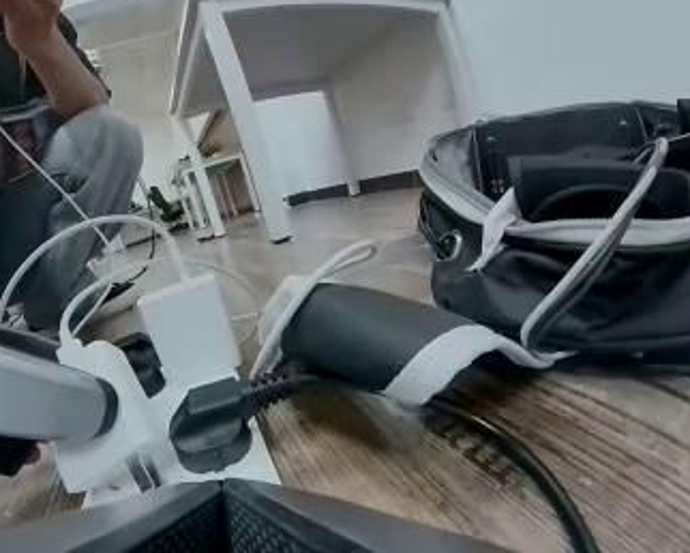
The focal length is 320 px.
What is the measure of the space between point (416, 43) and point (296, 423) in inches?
67.76

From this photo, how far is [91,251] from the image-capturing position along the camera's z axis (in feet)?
1.427

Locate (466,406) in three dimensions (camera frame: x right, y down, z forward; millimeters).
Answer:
(69, 68, 175)

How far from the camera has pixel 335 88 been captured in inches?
78.39

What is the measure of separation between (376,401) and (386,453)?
0.043 m

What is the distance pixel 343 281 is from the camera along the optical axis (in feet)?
1.455

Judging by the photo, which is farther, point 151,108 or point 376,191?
point 151,108

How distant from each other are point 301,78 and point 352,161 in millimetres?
623

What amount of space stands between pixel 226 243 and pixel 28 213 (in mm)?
1016

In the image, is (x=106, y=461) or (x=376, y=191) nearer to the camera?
(x=106, y=461)

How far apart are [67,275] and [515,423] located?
60.1cm

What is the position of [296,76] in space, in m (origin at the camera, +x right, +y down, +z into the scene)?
(-0.202, -1.111, 1.683)

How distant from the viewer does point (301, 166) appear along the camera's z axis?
8.805 ft

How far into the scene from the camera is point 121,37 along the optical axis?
3154 mm

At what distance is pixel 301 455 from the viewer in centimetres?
15.7

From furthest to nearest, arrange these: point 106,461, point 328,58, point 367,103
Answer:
point 367,103 > point 328,58 > point 106,461

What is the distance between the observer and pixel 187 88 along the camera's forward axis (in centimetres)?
123.4

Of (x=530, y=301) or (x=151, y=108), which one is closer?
(x=530, y=301)

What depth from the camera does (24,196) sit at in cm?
32.0

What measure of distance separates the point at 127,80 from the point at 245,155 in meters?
5.095

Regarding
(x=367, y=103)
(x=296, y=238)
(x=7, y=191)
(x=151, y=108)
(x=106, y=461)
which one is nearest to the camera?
(x=106, y=461)

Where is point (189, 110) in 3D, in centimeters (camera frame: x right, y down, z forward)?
(-75.3, -91.1, 150.0)

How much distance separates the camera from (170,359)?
17.5 cm
